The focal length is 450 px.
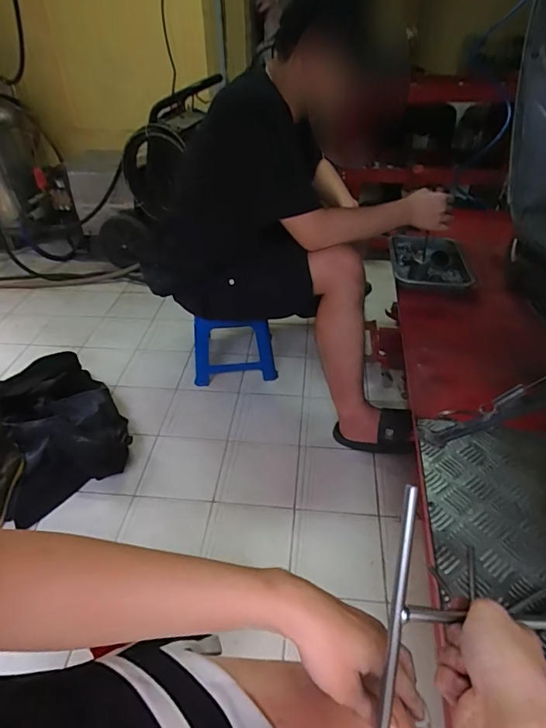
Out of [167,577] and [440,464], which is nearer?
[167,577]

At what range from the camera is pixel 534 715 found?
0.236m

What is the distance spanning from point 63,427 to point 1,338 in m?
0.739

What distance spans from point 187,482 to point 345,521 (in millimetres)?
405

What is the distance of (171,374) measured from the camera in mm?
1529

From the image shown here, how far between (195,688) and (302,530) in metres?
0.709

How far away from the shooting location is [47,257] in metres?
2.150

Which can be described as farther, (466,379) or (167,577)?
(466,379)

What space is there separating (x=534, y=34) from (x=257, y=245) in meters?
0.648

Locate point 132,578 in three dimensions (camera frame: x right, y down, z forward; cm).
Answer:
(-10.4, 15.9, 33.6)

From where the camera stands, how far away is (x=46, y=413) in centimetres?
122.7

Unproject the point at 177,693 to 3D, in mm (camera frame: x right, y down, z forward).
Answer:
(-77, 268, 369)

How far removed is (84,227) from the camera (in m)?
2.013

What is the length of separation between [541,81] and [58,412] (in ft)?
4.345

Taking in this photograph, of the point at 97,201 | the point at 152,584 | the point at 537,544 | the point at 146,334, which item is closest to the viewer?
the point at 152,584

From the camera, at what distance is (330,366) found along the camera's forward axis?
114.3cm

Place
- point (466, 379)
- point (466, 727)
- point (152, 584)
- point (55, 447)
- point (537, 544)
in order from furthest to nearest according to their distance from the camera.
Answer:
point (55, 447)
point (466, 379)
point (537, 544)
point (152, 584)
point (466, 727)

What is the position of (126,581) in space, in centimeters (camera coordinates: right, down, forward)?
(-10.8, 16.0, 33.3)

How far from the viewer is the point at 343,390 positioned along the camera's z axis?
1181 mm

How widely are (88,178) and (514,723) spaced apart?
7.222 ft

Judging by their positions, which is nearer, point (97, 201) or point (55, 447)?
point (55, 447)

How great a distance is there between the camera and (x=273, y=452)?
1273 mm

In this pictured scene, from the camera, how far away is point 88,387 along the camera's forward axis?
53.00 inches
